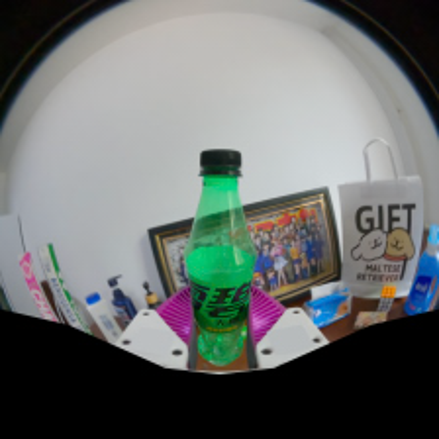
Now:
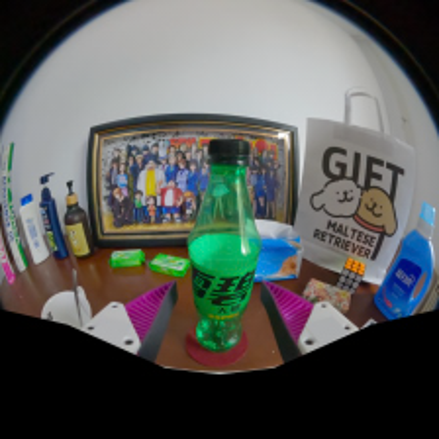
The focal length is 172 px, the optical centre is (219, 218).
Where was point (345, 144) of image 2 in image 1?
[370, 200]
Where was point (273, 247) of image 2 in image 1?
[330, 301]
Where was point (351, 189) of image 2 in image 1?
[379, 236]
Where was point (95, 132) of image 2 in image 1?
[154, 234]
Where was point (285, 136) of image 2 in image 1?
[320, 199]
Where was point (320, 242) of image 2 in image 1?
[362, 281]
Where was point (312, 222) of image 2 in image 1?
[354, 269]
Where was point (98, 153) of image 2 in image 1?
[164, 252]
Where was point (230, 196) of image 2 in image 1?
moved
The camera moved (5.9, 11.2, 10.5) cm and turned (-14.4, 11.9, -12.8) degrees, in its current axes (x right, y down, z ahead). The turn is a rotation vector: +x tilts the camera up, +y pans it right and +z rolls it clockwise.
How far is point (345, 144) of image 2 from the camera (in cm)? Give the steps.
Match in image 1: (370, 200)
Lens distortion: too large to triangulate
Depth by eye ≈ 26.8 cm
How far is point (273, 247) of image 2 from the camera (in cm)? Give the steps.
Match in image 1: (330, 301)
Lens distortion: too large to triangulate
Depth by eye ≈ 32.6 cm
